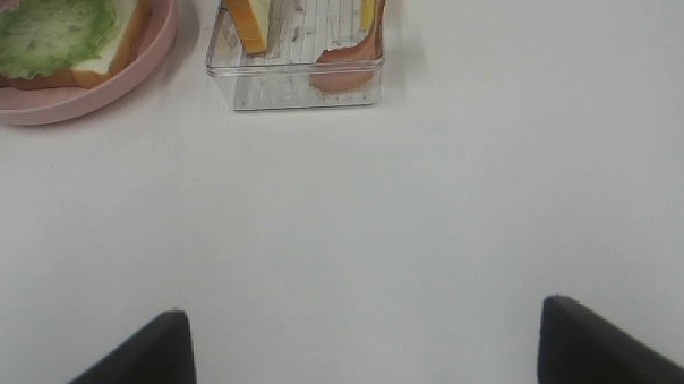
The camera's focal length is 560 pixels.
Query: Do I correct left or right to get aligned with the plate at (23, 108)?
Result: left
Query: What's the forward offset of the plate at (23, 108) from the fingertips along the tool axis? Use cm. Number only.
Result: 36.2
